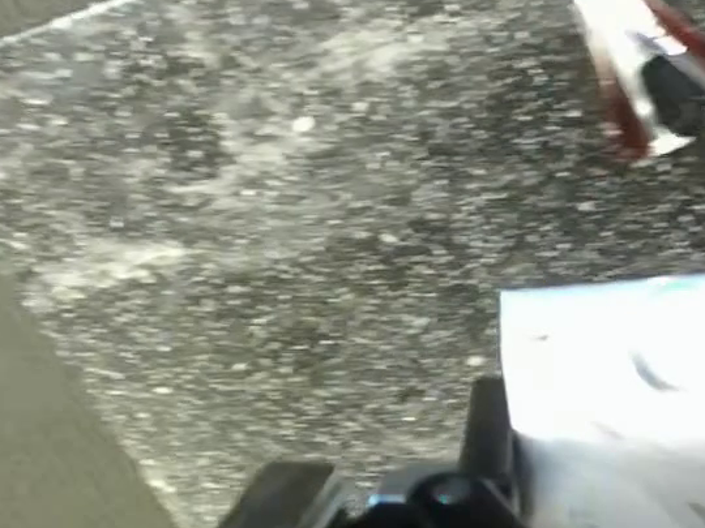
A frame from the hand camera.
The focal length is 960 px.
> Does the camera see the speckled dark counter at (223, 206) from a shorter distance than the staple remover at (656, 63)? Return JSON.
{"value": false}
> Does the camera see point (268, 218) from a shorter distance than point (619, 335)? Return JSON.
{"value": false}
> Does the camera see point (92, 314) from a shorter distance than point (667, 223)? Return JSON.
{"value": false}
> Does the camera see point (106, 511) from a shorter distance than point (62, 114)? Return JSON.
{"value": false}
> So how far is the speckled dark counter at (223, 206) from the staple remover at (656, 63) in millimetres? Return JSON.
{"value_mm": 160}
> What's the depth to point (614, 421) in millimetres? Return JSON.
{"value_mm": 141}
